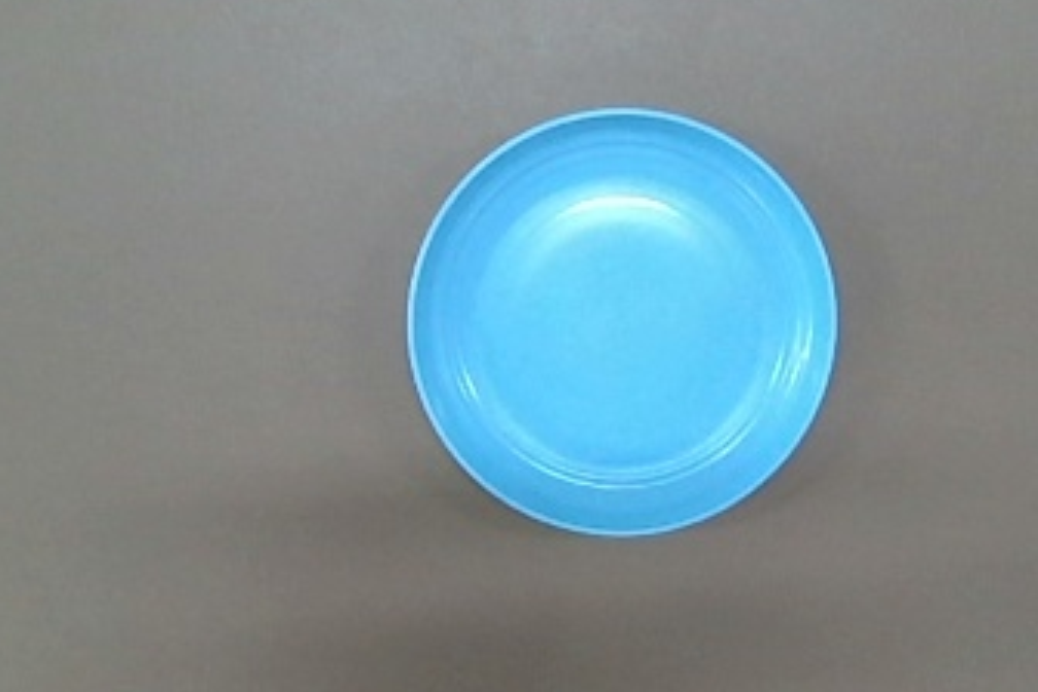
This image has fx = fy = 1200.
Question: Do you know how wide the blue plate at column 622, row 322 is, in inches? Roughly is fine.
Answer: ~8 inches.

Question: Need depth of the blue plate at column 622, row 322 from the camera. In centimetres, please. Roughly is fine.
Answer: ~57 centimetres.

